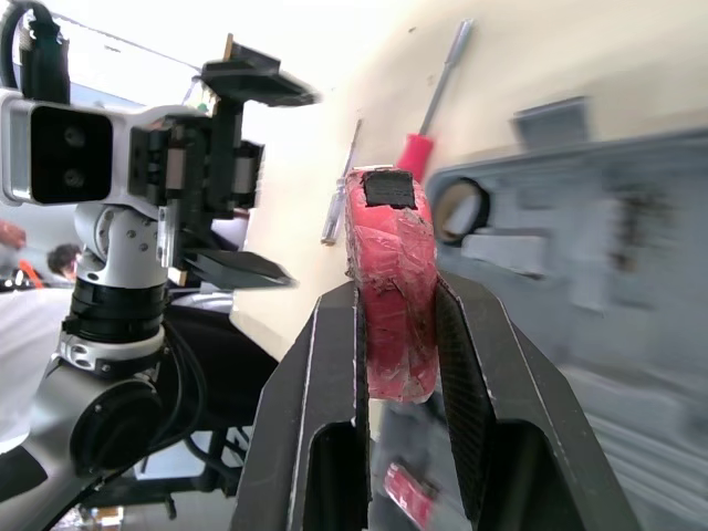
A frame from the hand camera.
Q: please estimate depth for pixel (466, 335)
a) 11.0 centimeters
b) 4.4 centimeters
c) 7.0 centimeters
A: c)
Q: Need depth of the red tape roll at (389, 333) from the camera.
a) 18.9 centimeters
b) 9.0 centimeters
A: b)
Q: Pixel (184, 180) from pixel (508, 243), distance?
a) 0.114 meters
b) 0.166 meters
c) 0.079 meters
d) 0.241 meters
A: b)
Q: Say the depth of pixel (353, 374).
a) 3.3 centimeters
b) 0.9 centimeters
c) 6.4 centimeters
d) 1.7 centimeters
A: c)
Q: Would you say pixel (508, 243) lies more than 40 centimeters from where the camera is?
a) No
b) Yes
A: a)
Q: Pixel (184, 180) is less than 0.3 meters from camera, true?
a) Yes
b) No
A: a)
